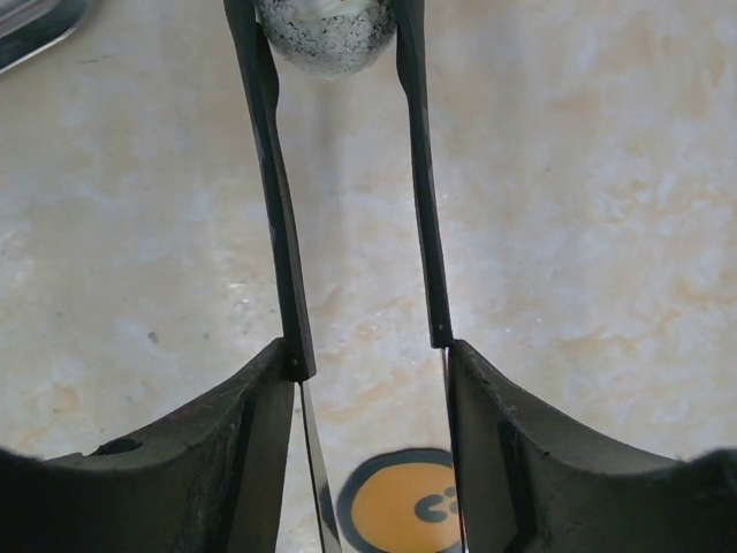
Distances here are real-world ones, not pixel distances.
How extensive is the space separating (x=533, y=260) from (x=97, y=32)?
0.754 feet

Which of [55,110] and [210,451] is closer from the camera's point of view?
[210,451]

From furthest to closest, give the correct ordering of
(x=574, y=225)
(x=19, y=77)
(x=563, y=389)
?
(x=563, y=389)
(x=574, y=225)
(x=19, y=77)

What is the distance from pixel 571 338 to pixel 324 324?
13.9 cm

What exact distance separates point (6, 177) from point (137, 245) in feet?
0.202

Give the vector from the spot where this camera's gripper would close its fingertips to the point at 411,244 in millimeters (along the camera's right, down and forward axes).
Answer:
(20, -38, 104)

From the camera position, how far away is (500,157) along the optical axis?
24.6 cm

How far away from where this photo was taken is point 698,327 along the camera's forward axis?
28.3 cm

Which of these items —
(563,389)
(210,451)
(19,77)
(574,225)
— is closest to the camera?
(210,451)

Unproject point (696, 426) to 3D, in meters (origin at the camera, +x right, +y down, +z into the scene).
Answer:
(0.206, 0.094, 0.301)

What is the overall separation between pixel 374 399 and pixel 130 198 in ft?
0.520

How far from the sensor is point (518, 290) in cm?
26.6

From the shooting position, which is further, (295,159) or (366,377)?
(366,377)

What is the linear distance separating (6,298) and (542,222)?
266mm

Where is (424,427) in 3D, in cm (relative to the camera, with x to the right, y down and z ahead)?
(3.2, 8.6, 28.1)

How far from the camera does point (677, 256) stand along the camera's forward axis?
0.885 ft

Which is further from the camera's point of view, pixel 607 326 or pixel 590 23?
pixel 607 326

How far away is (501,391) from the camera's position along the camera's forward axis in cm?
10.1

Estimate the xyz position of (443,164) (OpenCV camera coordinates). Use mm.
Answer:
(37, -55, 244)

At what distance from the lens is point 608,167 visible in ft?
0.830

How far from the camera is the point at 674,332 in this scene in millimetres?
282

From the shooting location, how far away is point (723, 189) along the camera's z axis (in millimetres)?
262

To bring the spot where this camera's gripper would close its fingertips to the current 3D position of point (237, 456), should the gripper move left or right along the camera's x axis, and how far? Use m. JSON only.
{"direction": "left", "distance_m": 0.023}

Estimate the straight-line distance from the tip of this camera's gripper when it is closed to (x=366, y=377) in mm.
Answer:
125

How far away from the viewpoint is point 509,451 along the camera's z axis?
0.254 feet

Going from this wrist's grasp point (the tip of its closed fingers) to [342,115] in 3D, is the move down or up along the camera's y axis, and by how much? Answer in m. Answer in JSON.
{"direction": "up", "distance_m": 0.097}

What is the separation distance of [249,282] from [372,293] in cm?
6.2
